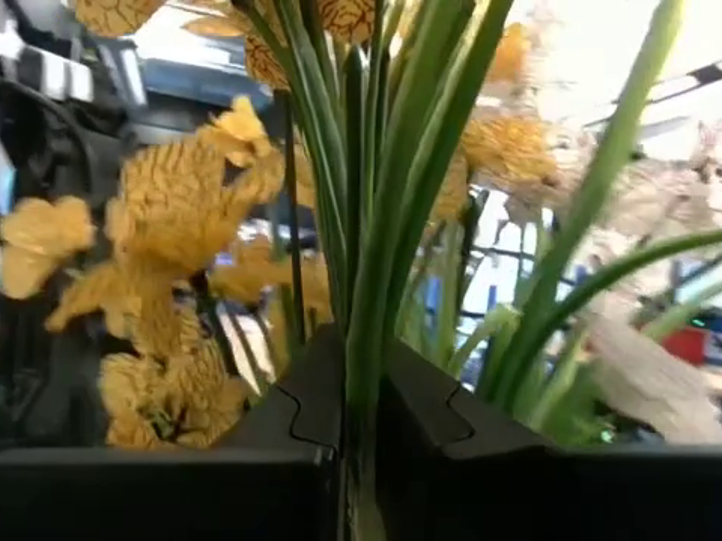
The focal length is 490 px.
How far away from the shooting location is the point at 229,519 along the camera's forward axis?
3.4cm

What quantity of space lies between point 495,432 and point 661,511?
2.6 cm

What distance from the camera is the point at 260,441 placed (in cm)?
5.8

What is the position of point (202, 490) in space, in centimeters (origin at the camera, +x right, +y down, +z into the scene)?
(-1.1, 1.5, 3.3)

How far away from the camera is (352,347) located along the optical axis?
8.9cm

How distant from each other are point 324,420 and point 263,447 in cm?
1.0

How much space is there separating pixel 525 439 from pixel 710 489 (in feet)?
0.086

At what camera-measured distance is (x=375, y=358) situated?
0.284ft

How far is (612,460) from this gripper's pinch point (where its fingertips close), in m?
0.076

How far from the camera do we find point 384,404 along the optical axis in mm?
82

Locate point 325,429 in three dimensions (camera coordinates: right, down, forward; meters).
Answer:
(-0.005, 0.020, 0.062)

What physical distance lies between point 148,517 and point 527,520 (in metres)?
0.030

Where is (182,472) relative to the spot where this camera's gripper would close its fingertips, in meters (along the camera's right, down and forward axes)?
(-0.012, -0.003, -0.077)

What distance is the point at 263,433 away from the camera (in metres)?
0.060

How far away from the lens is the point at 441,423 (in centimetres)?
6.6

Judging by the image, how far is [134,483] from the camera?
0.032m

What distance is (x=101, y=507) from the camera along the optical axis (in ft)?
0.107

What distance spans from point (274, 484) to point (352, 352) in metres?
0.057

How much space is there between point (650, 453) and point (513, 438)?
0.026 m

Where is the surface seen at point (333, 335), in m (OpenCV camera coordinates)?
(-0.006, 0.013, 0.096)
